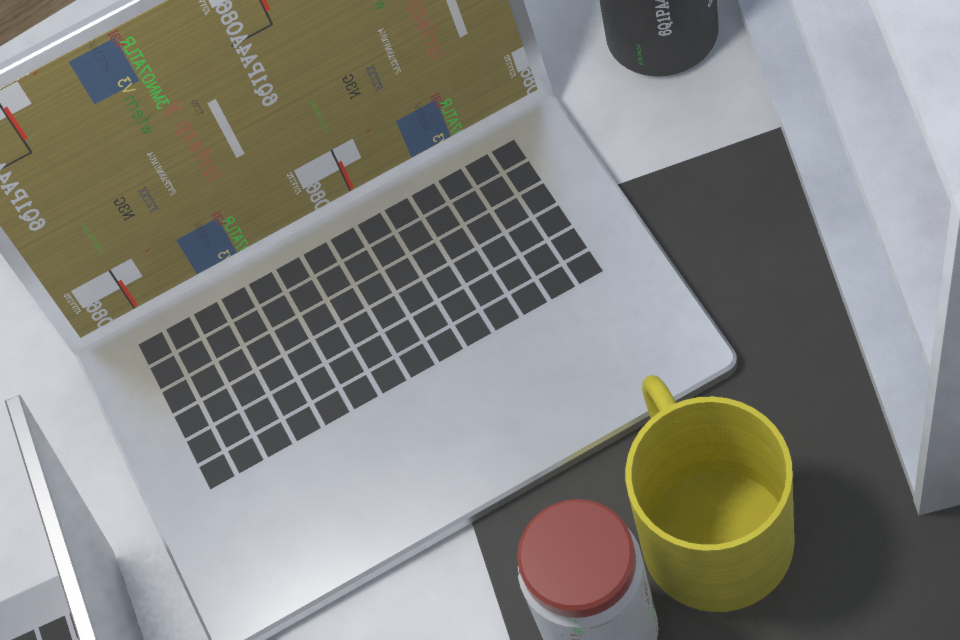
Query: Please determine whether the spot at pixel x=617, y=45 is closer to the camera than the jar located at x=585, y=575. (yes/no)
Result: no
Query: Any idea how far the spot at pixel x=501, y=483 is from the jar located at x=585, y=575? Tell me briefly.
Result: Around 16 centimeters, point to point.
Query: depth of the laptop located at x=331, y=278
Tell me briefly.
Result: Looks like 109 centimeters.
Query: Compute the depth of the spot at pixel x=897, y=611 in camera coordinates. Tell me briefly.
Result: Looks like 95 centimeters.
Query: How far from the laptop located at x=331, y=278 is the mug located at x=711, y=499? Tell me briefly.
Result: Around 27 centimeters.
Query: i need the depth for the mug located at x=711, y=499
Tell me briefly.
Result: 99 centimeters or so.
